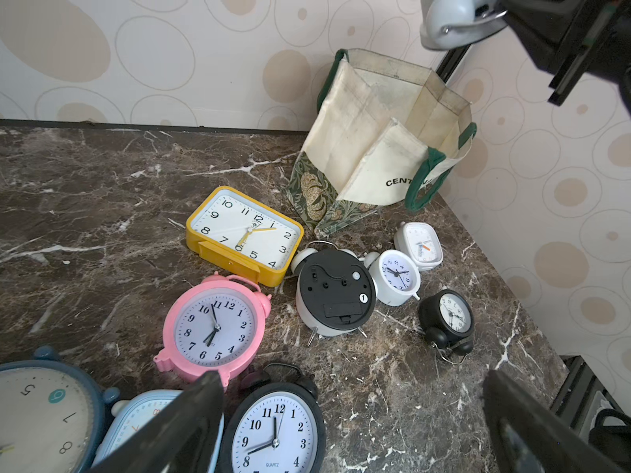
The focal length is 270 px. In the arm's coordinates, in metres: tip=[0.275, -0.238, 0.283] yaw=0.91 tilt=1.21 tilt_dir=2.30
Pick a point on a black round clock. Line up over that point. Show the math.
Black round clock: pixel (447, 317)
Going straight down, the gripper lands at: (251, 443)
Gap right in the image ≈ 0.279 m
Gap up in the image ≈ 0.167 m
Image right, in the arm's axes = (cos(yaw), sin(yaw)) = (cos(0.91), sin(0.91)) = (0.614, 0.790)
Image up, in the arm's axes = (-sin(yaw), cos(yaw)) = (-0.790, 0.614)
Move = gap right × image right + gap up × image up = 0.279 × (0.614, 0.790) + 0.167 × (-0.790, 0.614) = (0.039, 0.323) m
Target = tip + move = (0.275, -0.238) + (0.039, 0.323) = (0.314, 0.085) m
Length of the move = √(0.039² + 0.323²) = 0.325 m
Lined up already (within 0.02 m)? 0.325 ≥ 0.02, so no
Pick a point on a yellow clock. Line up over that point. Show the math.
Yellow clock: pixel (242, 235)
Going straight down, the gripper lands at: (251, 443)
Gap right in the image ≈ -0.067 m
Gap up in the image ≈ 0.230 m
Image right, in the arm's axes = (cos(yaw), sin(yaw)) = (cos(0.91), sin(0.91)) = (0.614, 0.790)
Image up, in the arm's axes = (-sin(yaw), cos(yaw)) = (-0.790, 0.614)
Move = gap right × image right + gap up × image up = -0.067 × (0.614, 0.790) + 0.230 × (-0.790, 0.614) = (-0.223, 0.088) m
Target = tip + move = (0.275, -0.238) + (-0.223, 0.088) = (0.052, -0.150) m
Length of the move = √((-0.223)² + 0.088²) = 0.240 m
Lined up already (within 0.02 m)? 0.240 ≥ 0.02, so no
